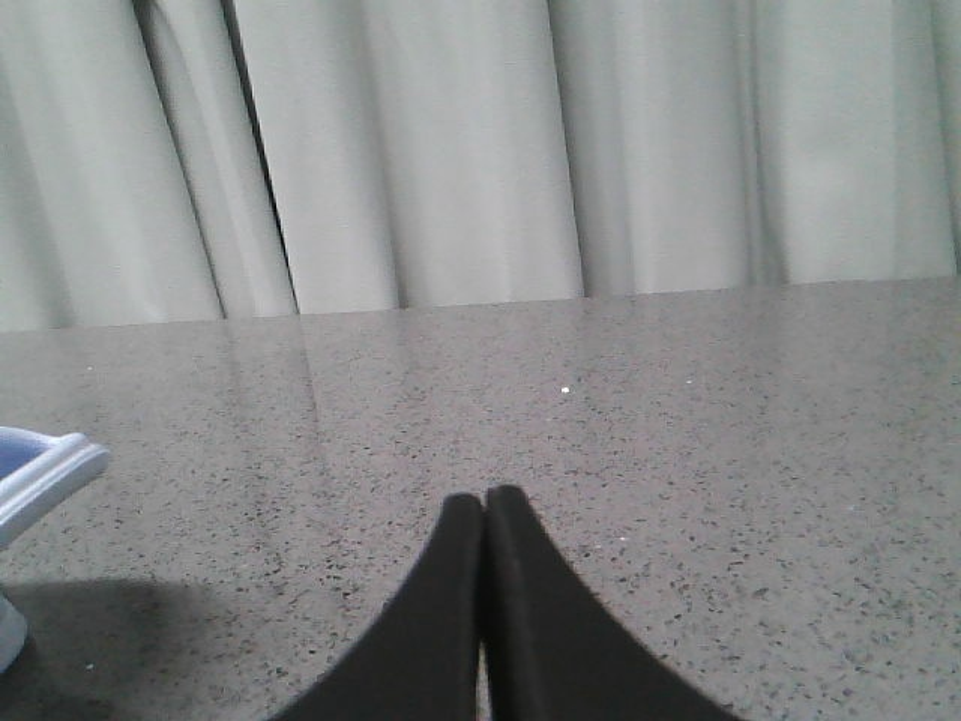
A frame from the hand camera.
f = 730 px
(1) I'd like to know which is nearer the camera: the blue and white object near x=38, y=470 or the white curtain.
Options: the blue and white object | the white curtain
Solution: the blue and white object
